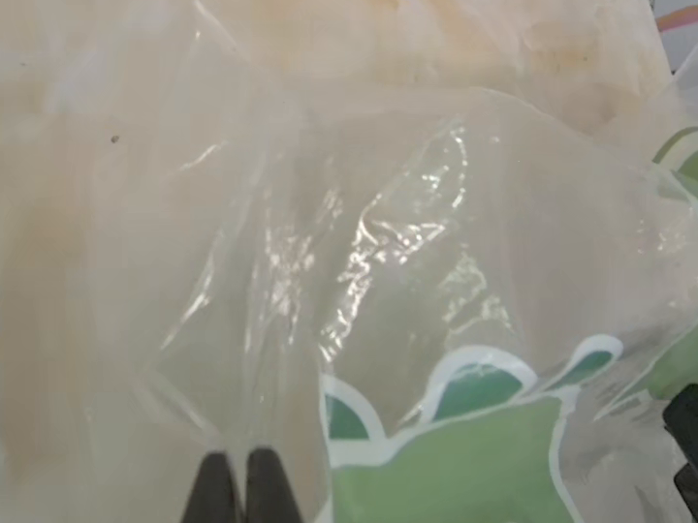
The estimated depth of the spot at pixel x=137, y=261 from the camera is 168 mm.
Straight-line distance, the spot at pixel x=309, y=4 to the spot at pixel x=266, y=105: 44 mm.
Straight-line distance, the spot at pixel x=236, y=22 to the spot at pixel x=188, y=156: 47 mm.
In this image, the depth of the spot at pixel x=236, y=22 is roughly 196 mm.
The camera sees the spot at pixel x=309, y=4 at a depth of 218 mm.
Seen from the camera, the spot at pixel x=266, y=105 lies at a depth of 200 mm.
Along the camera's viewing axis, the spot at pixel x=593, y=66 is 348 mm out.
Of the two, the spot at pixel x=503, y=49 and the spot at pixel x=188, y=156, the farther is the spot at pixel x=503, y=49.
